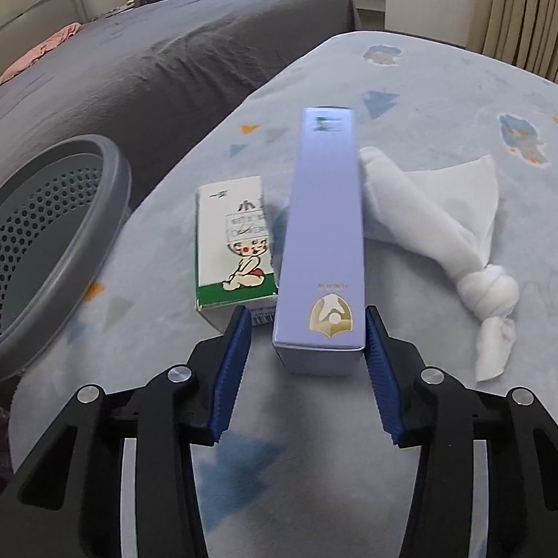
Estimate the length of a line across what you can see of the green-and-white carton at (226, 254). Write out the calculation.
Real size ~ 3.6 cm
Edge pixels: (196, 259), (270, 249)
Size in pixels = sqrt((270 - 196)**2 + (259 - 249)**2) = 75 px
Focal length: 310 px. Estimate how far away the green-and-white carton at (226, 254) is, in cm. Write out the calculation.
Depth = focal length * real size / size in pixels = 310 * 3.6 / 75 = 14.9 cm
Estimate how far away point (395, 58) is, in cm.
33.8
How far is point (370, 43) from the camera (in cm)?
37.5
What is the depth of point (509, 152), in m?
0.221
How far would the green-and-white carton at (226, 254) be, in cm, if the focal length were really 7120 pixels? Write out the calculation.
Depth = focal length * real size / size in pixels = 7120 * 3.6 / 75 = 341.8 cm
